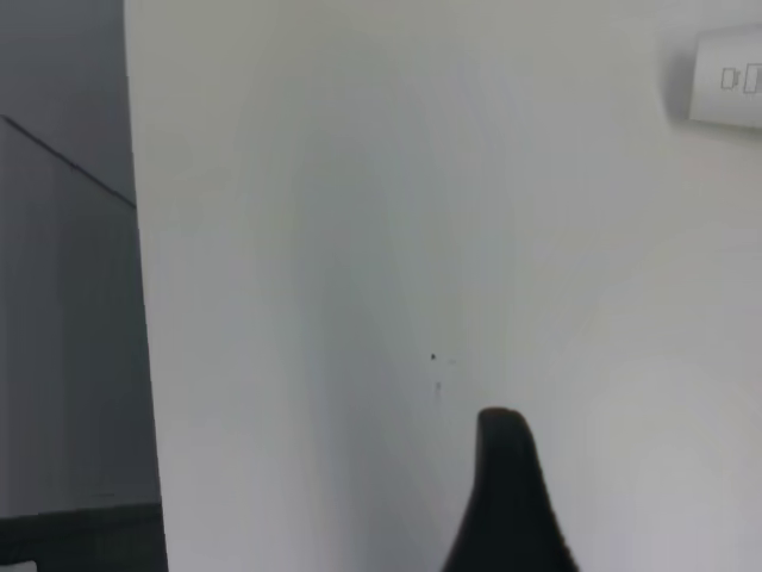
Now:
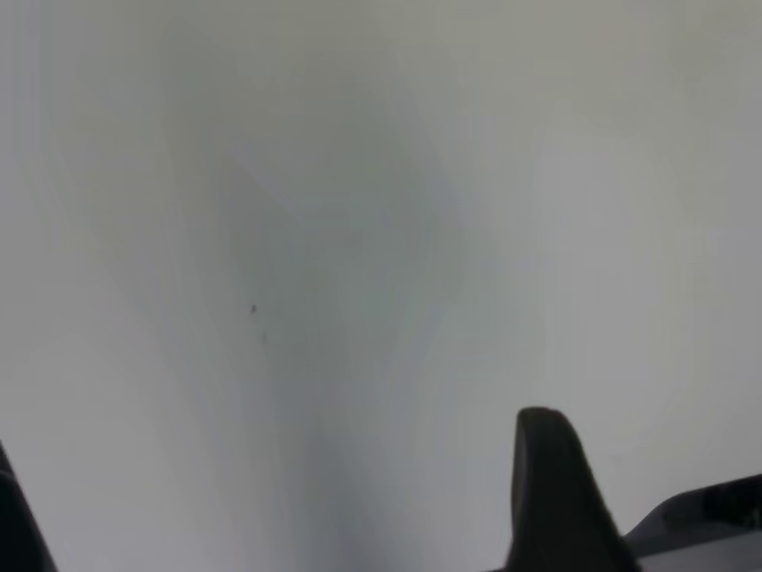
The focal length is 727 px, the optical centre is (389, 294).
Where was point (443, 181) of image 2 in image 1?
[643, 240]
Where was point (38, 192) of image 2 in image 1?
[280, 222]
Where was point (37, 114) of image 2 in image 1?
[295, 162]
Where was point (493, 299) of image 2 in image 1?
[688, 354]
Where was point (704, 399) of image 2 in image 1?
out of view
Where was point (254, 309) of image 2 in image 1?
[448, 340]
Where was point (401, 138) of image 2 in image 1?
[607, 201]
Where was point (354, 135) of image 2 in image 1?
[563, 195]
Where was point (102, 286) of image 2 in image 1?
[315, 306]
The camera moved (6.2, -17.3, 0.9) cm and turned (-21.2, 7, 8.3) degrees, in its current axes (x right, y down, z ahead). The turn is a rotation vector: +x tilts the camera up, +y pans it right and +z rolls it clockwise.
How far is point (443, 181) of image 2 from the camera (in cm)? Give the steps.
Match in image 1: (643, 240)
Lens distortion: small
Corrected for the turn = (643, 240) rotated by (21.2, -7, -8.3) degrees = (537, -78)
Shift in y = -78 − 181 = -259 px
Pixels from centre = -78 − 294 = -372 px
Depth = (focal length × move down − pixels from centre × move ahead) / shift = (727 × (-17.3) − (-372) × 0.9) / (-259) = (-12577.1 − (-334.8)) / (-259) = -12242.3 / (-259) = 47.3 cm
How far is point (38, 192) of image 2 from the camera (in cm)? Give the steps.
Match in image 1: (280, 222)
Lens distortion: small
Corrected for the turn = (280, 222) rotated by (21.2, -7, -8.3) degrees = (136, -53)
Shift in y = -53 − 192 = -245 px
Pixels from centre = -53 − 294 = -347 px
Depth = (focal length × move down − pixels from centre × move ahead) / shift = (727 × (-17.3) − (-347) × 0.9) / (-245) = (-12577.1 − (-312.3)) / (-245) = -12264.8 / (-245) = 50.1 cm
